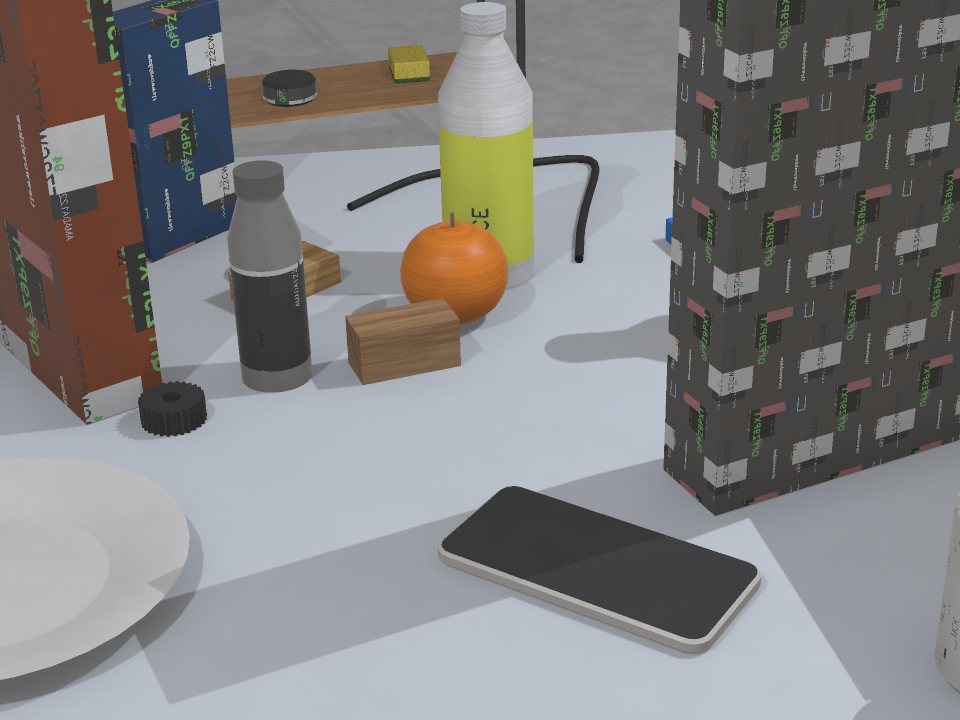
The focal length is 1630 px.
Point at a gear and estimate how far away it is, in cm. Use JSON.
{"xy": [172, 408], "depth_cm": 97.1}
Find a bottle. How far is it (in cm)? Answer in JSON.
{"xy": [489, 139], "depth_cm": 108.2}
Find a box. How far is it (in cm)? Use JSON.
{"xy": [177, 121], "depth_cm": 117.0}
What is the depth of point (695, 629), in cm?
78.7
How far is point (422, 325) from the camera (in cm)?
102.0
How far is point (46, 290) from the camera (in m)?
0.972
